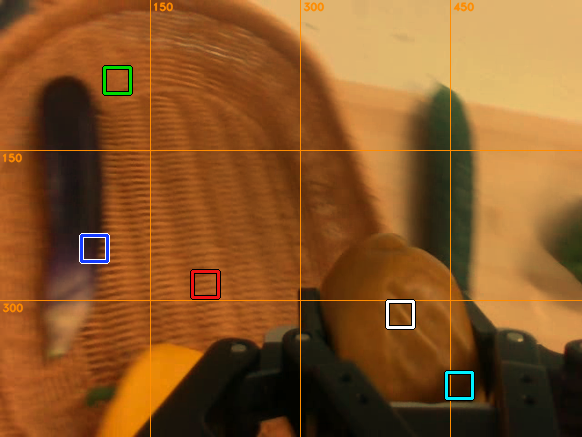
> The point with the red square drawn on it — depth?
39.7 cm
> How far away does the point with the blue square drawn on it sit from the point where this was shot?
37.6 cm
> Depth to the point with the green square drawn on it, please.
41.8 cm
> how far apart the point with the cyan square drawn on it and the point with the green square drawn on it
36.1 cm
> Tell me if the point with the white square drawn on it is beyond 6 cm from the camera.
Yes
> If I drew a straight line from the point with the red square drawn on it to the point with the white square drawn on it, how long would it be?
26.9 cm
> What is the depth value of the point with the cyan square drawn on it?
13.7 cm
